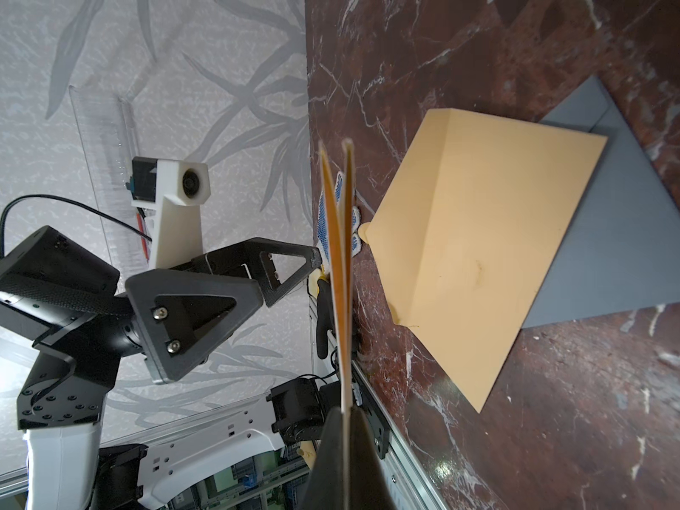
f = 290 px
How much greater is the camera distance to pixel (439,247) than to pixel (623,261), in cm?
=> About 12.7 cm.
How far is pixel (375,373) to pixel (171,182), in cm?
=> About 37.7 cm.
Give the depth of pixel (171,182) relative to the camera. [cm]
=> About 21.1 cm.
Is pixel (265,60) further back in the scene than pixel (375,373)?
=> Yep.
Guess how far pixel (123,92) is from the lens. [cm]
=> About 52.0 cm.
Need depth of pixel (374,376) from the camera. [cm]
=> About 46.0 cm.
